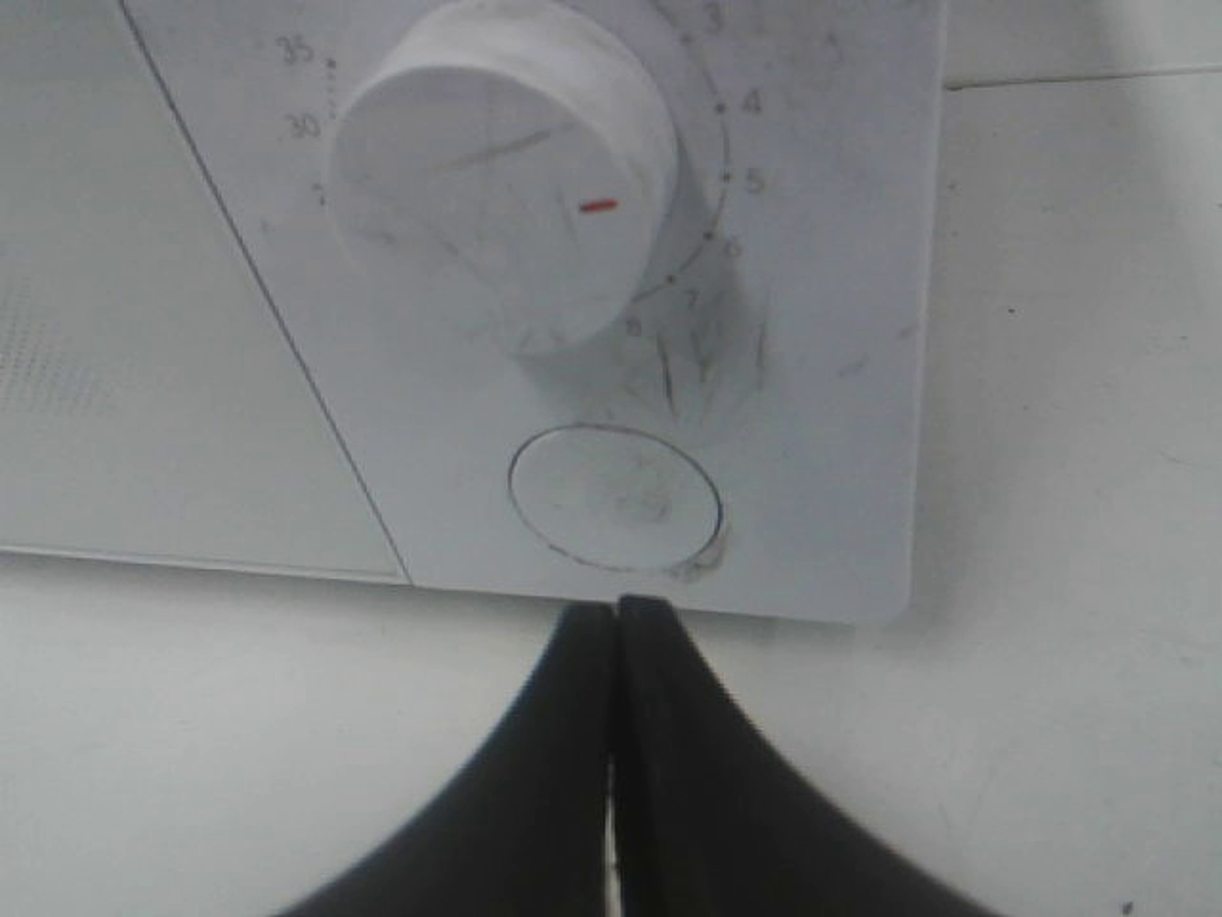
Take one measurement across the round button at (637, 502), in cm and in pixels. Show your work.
Real span ≈ 3.7 cm
Edges: (509, 481), (724, 517)
Span in the image = √((724 − 509)² + (517 − 481)²) = 218 px
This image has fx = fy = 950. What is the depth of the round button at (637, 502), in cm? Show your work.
Distance from the camera = focal length × real span / span in the image = 950 × 3.7 / 218 = 16.1 cm
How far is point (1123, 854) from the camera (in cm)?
15.2
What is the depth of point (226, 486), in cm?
18.3
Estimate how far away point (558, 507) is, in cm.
16.4
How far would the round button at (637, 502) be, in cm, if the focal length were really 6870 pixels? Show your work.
Distance from the camera = focal length × real span / span in the image = 6870 × 3.7 / 218 = 116.6 cm
